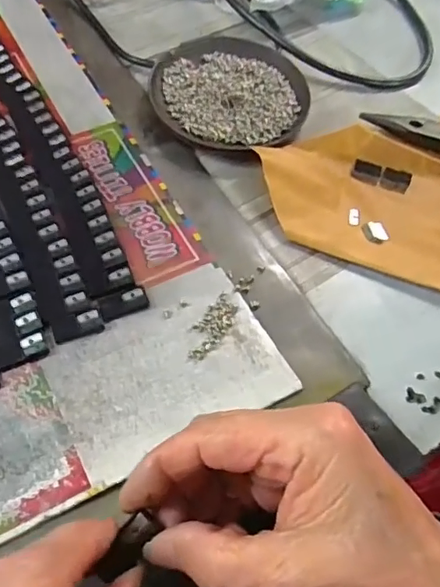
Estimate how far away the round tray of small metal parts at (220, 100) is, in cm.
38.5
